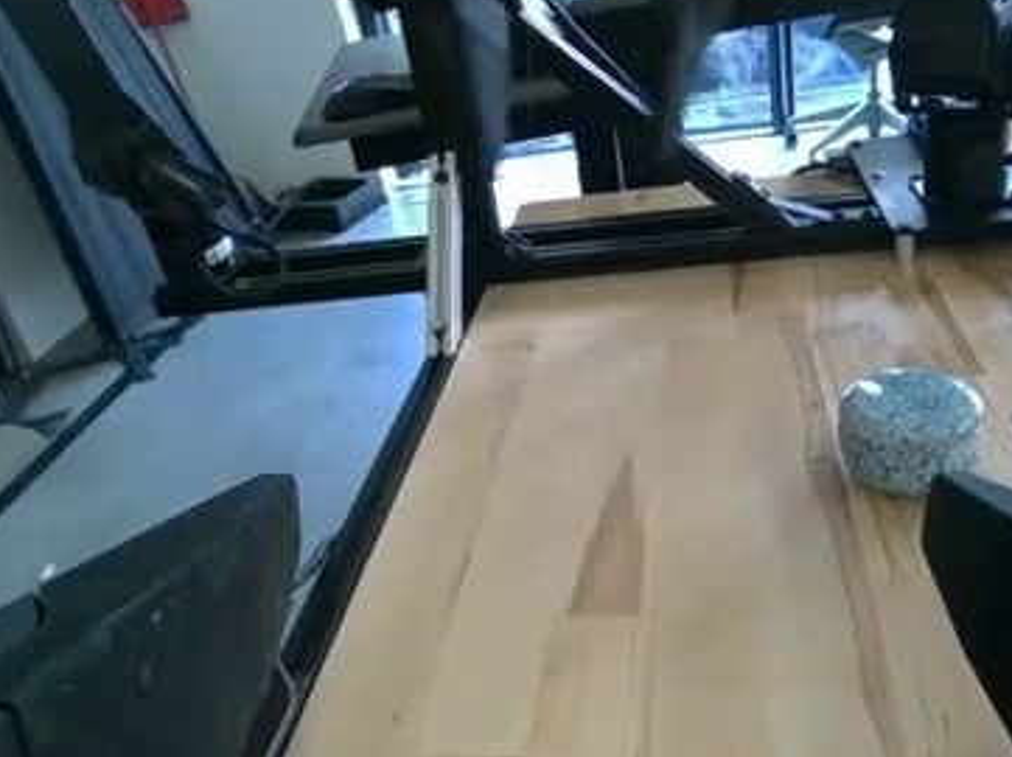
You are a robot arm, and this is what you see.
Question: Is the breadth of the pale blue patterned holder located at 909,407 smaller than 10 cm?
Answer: Yes.

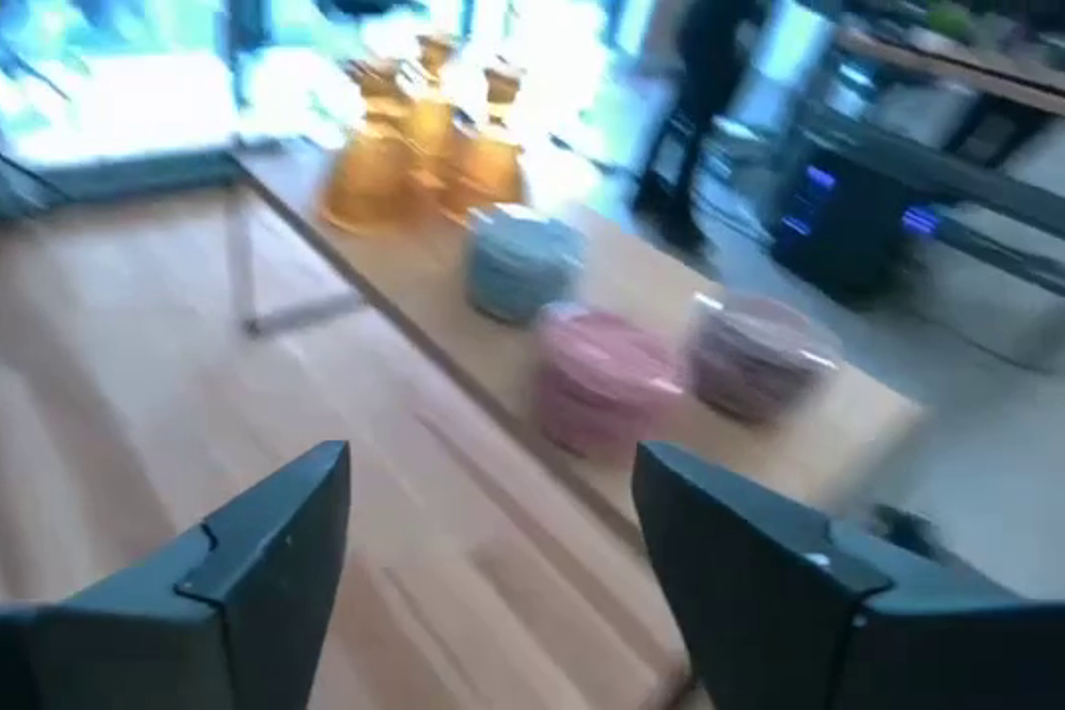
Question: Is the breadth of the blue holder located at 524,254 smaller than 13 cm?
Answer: Yes.

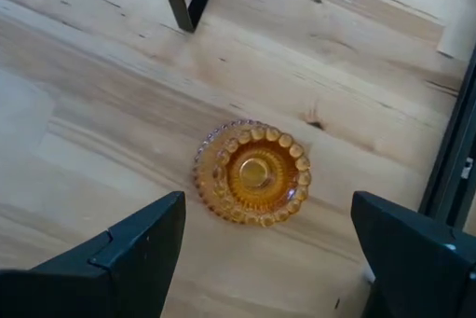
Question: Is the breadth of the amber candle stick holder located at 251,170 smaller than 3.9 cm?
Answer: No.

